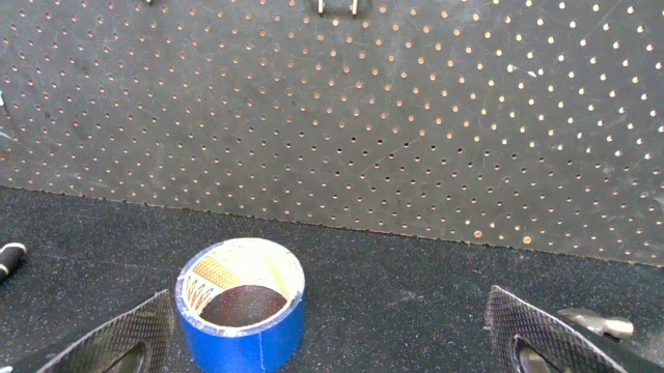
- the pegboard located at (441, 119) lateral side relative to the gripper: right
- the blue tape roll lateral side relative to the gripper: left
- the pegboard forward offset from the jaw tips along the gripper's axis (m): 0.238
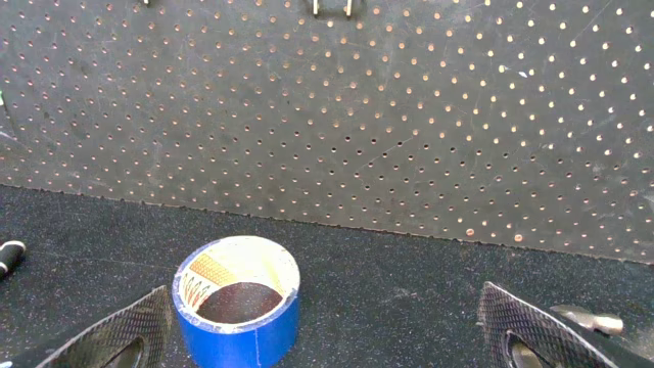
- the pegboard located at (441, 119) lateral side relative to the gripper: right
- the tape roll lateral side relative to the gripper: left
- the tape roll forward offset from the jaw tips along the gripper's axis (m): 0.146
